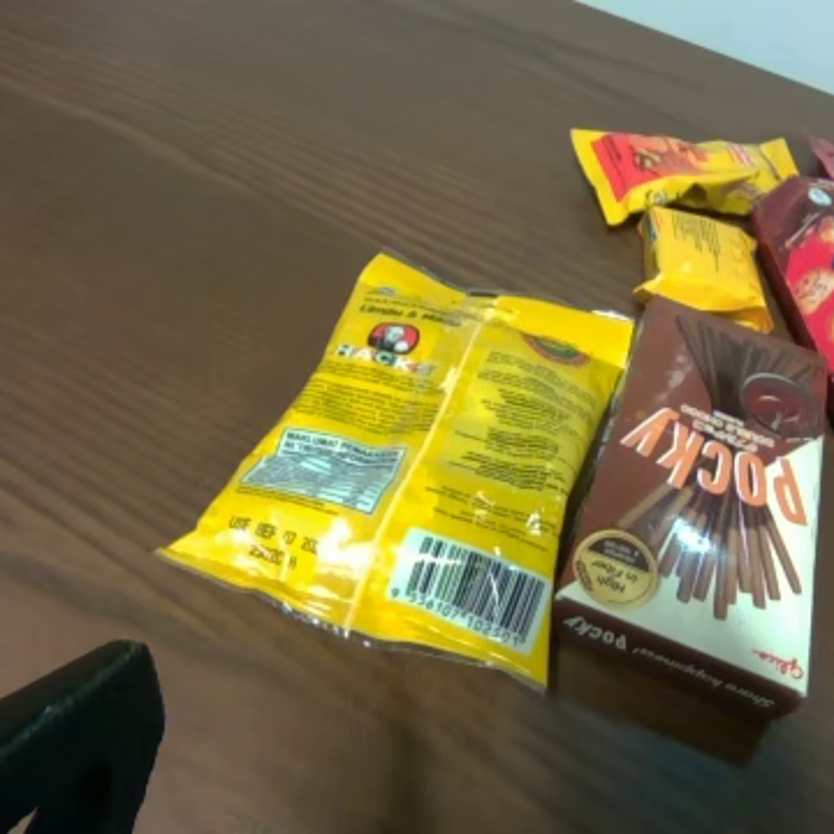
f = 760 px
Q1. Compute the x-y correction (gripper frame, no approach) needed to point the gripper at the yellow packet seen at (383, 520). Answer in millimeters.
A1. 32 millimeters to the left, 49 millimeters down

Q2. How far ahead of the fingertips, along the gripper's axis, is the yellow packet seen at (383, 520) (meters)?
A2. ~0.110 meters

